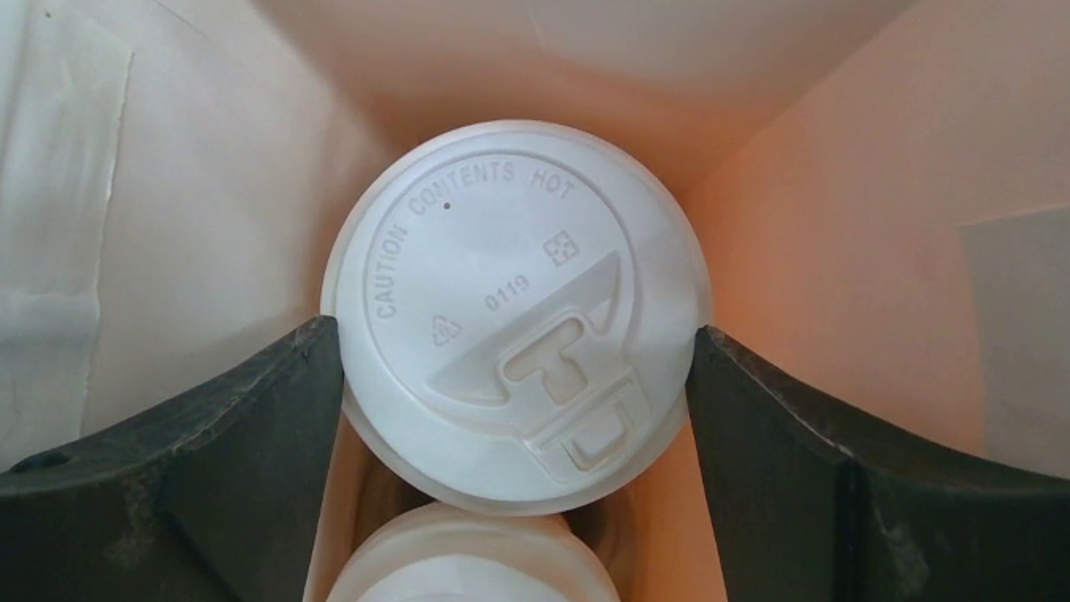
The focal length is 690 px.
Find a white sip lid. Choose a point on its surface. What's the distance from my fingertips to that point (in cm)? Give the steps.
Where the fingertips would meet: pixel (515, 342), depth ~ 14.9 cm
White sip lid: pixel (515, 285), depth ~ 14.1 cm
Forward = object depth - fingertip depth = 14.1 - 14.9 = -0.8 cm
Right of the fingertips ~ 0.0 cm
Down from the fingertips ~ -1.2 cm
Distance = sqrt(forward**2 + right**2 + down**2) = sqrt((-0.8)**2 + 0.0**2 + (-1.2)**2) = 1.4 cm
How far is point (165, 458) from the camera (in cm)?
7.6
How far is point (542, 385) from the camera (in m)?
0.138
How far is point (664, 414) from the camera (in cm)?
13.6
